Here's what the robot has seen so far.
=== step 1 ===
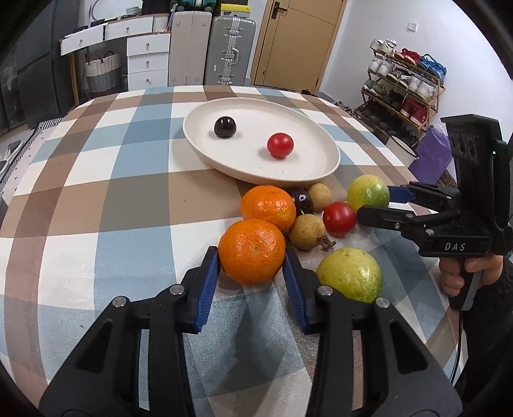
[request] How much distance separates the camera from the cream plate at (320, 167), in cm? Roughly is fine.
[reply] about 27 cm
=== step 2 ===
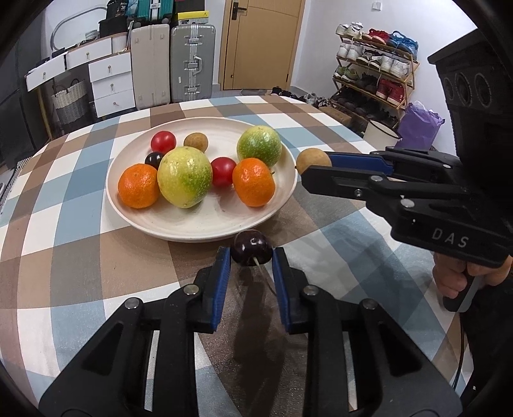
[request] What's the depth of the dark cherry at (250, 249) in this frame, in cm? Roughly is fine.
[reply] about 13 cm
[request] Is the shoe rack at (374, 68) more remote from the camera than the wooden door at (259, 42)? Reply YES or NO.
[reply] NO
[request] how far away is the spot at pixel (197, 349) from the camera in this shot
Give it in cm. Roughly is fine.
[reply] about 11 cm
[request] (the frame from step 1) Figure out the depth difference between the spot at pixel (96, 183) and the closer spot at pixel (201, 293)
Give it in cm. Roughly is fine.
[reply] about 11 cm
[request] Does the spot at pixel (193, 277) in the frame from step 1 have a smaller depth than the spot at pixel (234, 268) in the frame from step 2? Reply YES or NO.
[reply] YES
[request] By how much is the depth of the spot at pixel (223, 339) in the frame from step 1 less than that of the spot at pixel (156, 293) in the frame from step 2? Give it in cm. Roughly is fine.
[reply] 2 cm
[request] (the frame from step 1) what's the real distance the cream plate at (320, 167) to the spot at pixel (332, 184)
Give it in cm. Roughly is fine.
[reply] about 3 cm
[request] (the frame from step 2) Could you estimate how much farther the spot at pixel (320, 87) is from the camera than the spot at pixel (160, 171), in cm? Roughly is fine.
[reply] about 187 cm
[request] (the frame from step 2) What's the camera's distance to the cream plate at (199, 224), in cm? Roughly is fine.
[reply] about 19 cm
